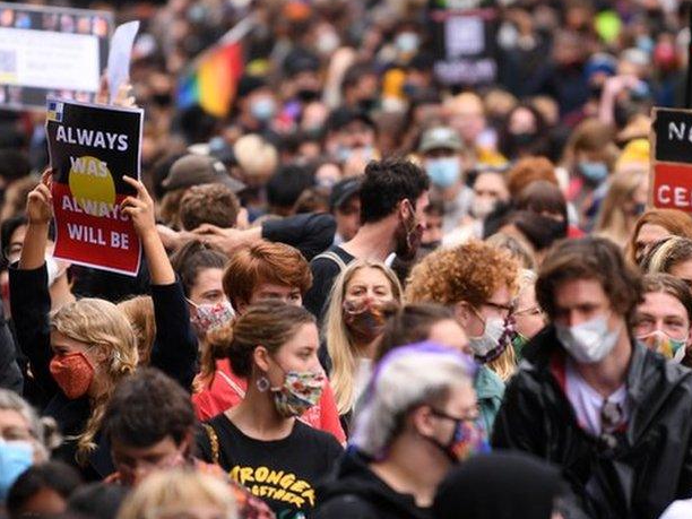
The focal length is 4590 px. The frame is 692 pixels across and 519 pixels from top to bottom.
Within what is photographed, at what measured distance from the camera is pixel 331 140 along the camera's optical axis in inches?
1542

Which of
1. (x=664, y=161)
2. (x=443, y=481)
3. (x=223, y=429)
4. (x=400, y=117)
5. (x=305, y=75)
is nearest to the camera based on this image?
(x=443, y=481)

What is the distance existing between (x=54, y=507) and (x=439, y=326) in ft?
4.44

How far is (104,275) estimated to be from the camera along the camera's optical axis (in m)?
22.2

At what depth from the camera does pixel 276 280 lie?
18890 millimetres

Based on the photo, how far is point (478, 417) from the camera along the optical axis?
13.4 m

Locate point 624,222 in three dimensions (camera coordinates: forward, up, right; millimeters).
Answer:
(27720, 226, 1685)

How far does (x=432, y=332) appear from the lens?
13500 mm

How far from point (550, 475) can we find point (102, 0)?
2480 cm

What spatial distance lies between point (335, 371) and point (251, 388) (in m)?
2.27

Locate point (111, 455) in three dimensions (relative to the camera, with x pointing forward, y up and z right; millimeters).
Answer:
(15702, -670, -803)

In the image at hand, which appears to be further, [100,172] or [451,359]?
[100,172]

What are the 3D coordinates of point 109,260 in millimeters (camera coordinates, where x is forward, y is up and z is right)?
(18624, -5, -962)

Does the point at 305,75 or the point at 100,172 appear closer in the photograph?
the point at 100,172

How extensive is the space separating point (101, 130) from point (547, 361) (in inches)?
193

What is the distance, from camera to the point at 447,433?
41.1 feet

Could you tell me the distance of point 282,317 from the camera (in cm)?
1614

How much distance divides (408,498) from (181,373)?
4750mm

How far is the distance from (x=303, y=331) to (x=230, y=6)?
5065 cm

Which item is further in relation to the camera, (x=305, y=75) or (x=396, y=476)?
(x=305, y=75)

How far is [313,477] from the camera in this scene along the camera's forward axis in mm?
15632

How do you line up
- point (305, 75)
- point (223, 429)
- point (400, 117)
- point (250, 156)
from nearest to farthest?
point (223, 429) → point (250, 156) → point (400, 117) → point (305, 75)

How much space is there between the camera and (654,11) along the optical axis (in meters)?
57.0
